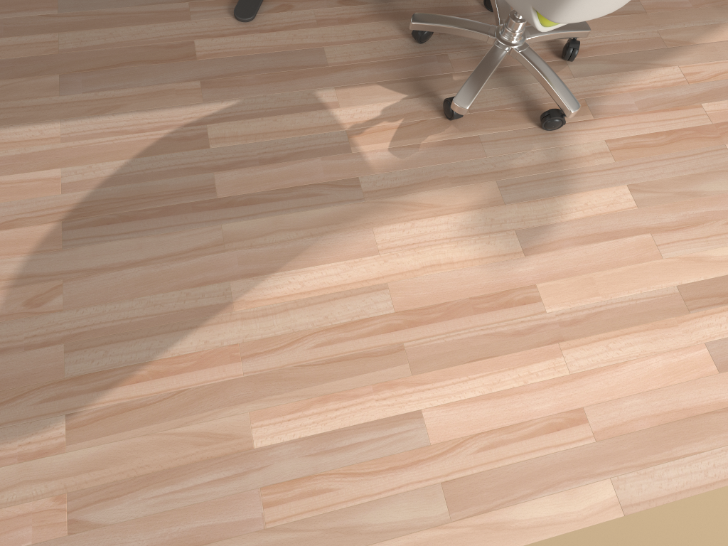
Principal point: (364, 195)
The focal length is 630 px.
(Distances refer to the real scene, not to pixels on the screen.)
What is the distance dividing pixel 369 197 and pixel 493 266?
408 mm

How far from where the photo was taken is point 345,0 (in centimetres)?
221

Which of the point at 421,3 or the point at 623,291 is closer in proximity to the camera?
the point at 623,291

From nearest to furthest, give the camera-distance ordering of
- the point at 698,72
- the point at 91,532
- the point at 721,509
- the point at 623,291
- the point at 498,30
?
the point at 91,532
the point at 721,509
the point at 623,291
the point at 498,30
the point at 698,72

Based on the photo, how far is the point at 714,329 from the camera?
1759 mm

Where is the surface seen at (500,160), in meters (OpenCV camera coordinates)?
(0.43, -0.11, 1.96)

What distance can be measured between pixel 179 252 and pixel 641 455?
130 cm

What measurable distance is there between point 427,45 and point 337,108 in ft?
1.40

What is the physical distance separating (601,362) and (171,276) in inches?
45.9

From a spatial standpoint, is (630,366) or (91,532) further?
(630,366)

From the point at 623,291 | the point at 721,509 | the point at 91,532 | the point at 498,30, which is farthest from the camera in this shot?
the point at 498,30

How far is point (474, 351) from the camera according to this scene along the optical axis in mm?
1650

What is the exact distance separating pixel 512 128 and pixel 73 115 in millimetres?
1352

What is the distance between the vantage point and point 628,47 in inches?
89.0

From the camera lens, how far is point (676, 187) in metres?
1.98

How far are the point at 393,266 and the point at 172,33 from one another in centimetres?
106

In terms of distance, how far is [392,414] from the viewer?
155 cm

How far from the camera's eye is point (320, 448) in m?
1.49

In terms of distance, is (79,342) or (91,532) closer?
(91,532)

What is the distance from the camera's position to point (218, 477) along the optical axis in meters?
1.44

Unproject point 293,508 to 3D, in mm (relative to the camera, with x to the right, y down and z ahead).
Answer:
(-159, 712, 1424)

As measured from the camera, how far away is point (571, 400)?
1615mm

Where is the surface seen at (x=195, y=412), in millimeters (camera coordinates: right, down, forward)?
(-403, 520, 1499)
